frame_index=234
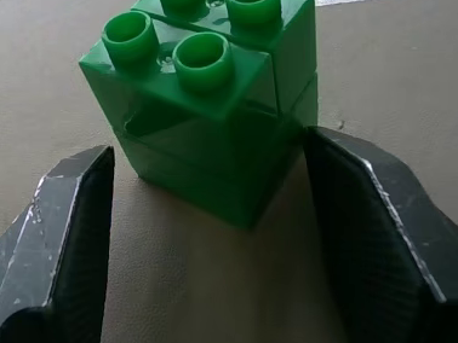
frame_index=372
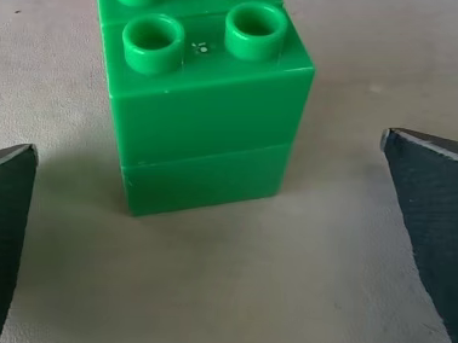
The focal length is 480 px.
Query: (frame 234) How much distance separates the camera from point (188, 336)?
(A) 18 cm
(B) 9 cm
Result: (B) 9 cm
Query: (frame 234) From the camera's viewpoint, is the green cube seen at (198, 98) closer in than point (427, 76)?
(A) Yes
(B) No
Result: (A) Yes
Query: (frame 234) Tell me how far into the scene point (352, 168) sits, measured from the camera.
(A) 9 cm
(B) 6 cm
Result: (A) 9 cm
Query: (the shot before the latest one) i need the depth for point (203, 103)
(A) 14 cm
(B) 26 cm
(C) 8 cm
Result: (C) 8 cm
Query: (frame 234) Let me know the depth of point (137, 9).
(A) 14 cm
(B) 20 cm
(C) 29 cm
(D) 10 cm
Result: (D) 10 cm
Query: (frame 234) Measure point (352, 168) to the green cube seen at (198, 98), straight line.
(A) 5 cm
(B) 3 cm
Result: (B) 3 cm
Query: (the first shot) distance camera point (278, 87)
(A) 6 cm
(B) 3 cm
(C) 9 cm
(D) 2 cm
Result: (C) 9 cm
